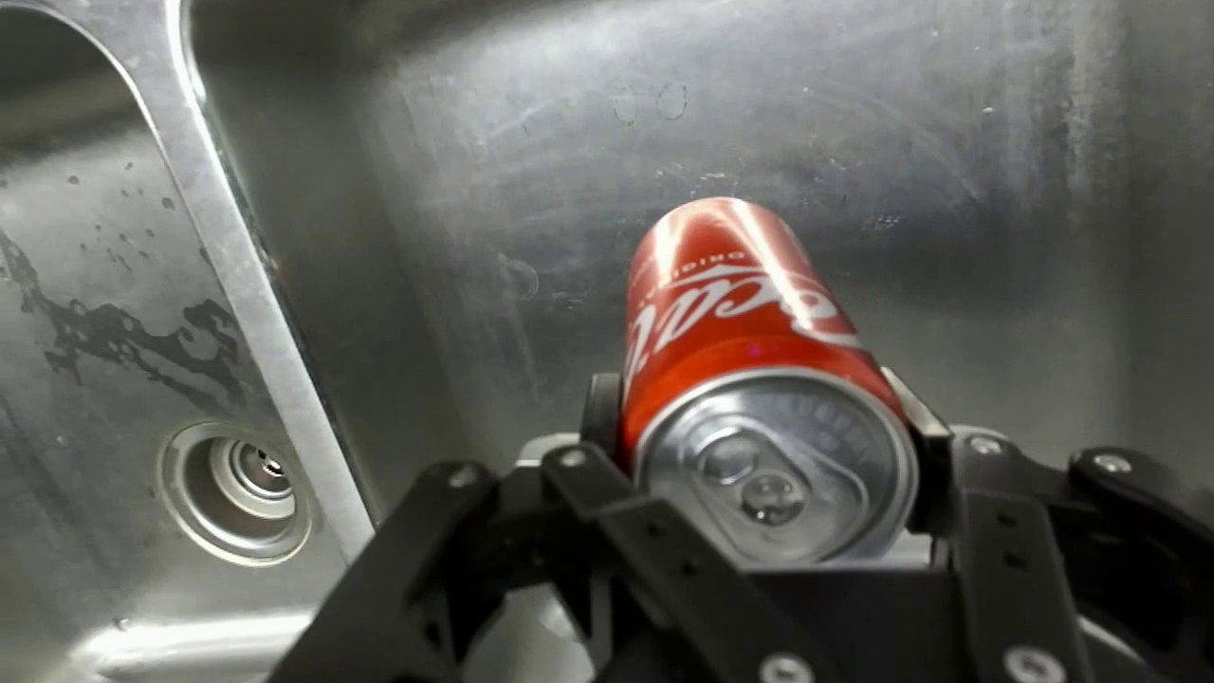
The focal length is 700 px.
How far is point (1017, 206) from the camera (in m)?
0.334
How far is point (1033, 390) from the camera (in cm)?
36.4
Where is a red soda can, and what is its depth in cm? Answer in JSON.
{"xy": [764, 439], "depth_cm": 13.0}
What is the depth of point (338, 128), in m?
0.333
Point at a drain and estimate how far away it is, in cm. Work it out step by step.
Position in the image: (238, 504)
Edges: (165, 449), (304, 541)
Span in the image = √((304 - 165)² + (541 - 449)²) = 167 px
Actual span ≈ 11.3 cm
Distance from the camera = focal length × actual span / span in the image = 700 × 11.3 / 167 = 47.4 cm
